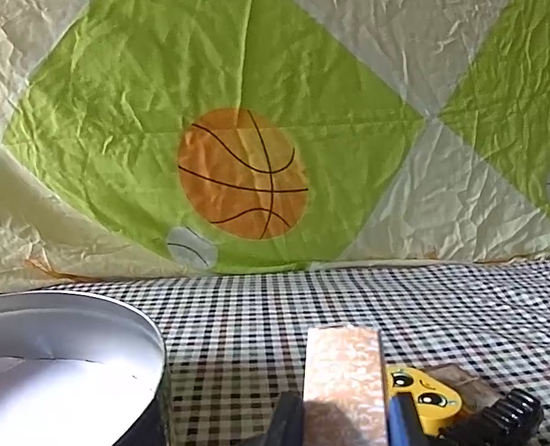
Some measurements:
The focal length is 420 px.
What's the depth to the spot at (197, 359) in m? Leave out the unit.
0.323
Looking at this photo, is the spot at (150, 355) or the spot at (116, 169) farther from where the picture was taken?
spot at (116, 169)
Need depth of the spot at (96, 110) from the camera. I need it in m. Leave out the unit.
0.444
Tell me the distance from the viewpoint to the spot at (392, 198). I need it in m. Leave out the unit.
0.524
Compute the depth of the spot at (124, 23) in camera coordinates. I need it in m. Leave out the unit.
0.427
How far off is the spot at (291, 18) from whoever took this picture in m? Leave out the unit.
0.459
